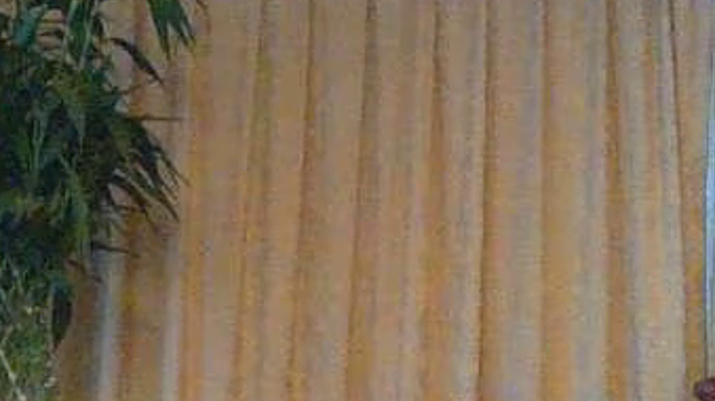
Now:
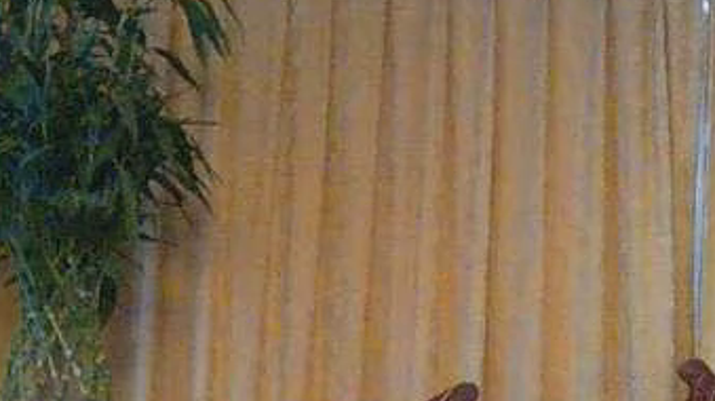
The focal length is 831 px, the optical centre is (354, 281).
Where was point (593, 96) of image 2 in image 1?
[593, 89]
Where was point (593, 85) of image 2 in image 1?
[593, 78]
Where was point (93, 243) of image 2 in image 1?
[42, 253]
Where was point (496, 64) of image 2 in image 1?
[488, 56]
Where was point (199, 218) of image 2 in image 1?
[165, 226]
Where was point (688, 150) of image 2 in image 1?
[697, 147]
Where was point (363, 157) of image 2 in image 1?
[344, 157]
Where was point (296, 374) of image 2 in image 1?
[273, 395]
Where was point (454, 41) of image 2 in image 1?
[442, 31]
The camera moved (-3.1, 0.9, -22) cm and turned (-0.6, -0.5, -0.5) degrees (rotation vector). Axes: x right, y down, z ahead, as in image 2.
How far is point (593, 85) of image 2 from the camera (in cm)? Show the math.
Match in image 1: (593, 78)
Lens distortion: small
With the camera's turn undone = (593, 78) rotated by (0.6, 0.5, 0.5) degrees = (603, 70)
Shift in y = 70 - 85 = -15 px
Pixels from centre = 70 - 281 = -211 px
Depth = (focal length × move down - pixels from centre × move ahead) / shift = (831 × 0.9 - (-211) × (-22)) / (-15) = (747.9 - 4642) / (-15) = -3894.1 / (-15) = 259.6 cm
